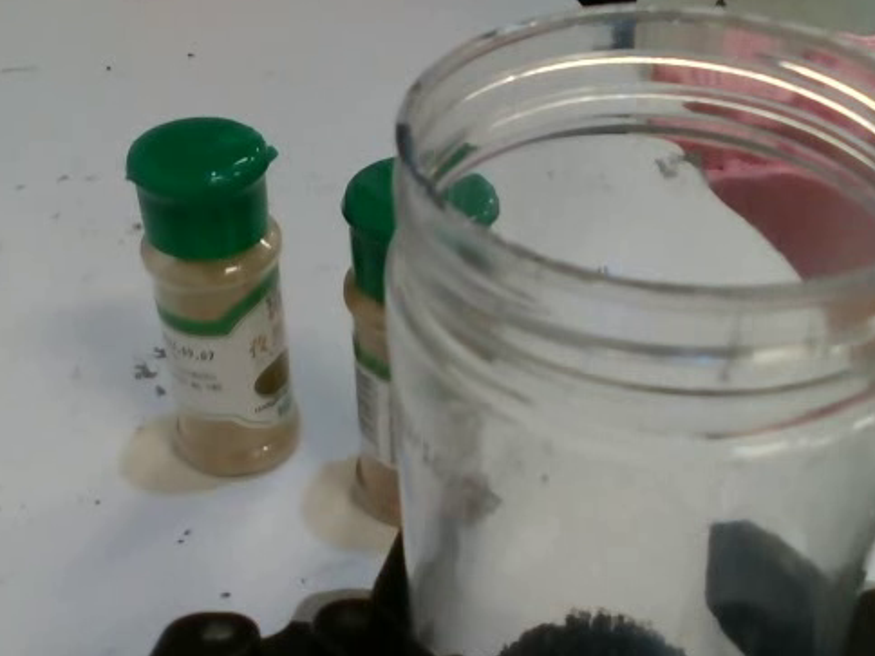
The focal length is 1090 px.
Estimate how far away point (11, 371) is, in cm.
37.6
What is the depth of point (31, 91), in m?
0.539
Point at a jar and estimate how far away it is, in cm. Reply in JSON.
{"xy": [197, 170], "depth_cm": 27.3}
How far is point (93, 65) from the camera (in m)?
0.558
